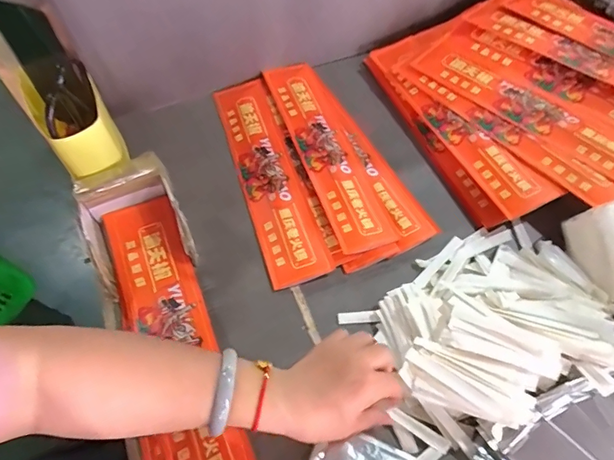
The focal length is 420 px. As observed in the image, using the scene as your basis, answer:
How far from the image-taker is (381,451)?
15.67 inches

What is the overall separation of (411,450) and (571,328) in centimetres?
18.6

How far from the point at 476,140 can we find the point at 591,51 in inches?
7.83

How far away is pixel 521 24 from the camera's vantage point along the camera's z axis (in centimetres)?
60.1

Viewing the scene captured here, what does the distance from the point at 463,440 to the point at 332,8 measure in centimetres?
59.3

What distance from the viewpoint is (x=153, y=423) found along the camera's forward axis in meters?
0.330

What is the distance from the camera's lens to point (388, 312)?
0.457 meters

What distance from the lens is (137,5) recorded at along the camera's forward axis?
50.5 cm

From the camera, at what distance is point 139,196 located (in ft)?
1.688

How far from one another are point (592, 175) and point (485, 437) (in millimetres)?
328

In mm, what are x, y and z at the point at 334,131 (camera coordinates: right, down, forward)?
(38, -136, 583)

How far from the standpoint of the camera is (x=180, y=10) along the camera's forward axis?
0.538 meters

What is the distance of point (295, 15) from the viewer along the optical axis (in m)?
0.619

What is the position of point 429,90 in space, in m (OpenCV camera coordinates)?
(0.174, -0.199, 0.599)

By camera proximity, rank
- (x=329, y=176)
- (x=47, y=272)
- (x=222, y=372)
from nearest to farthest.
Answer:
(x=222, y=372) → (x=329, y=176) → (x=47, y=272)

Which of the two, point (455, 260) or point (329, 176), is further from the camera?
point (329, 176)

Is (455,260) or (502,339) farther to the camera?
(455,260)

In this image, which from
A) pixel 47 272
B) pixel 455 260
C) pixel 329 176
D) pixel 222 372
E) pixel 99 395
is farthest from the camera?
pixel 47 272

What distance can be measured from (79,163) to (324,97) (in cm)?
34.1

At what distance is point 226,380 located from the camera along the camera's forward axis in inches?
13.31

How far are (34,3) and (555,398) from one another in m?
0.613

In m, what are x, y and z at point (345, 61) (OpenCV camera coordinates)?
(0.062, -0.269, 0.674)
